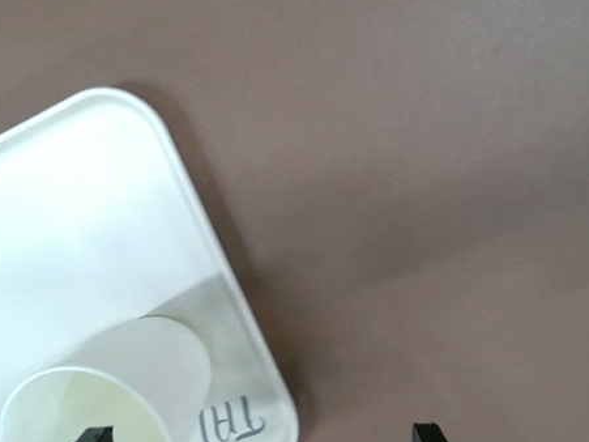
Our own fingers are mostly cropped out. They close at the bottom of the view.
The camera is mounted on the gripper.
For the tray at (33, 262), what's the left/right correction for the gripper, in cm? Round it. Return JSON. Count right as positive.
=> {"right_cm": -13}
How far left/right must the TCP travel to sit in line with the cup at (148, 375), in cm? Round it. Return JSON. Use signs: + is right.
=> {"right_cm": -5}
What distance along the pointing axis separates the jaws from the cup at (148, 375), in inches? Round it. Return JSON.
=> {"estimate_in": 2}
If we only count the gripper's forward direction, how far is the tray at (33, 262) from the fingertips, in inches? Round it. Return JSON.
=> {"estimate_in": 5}
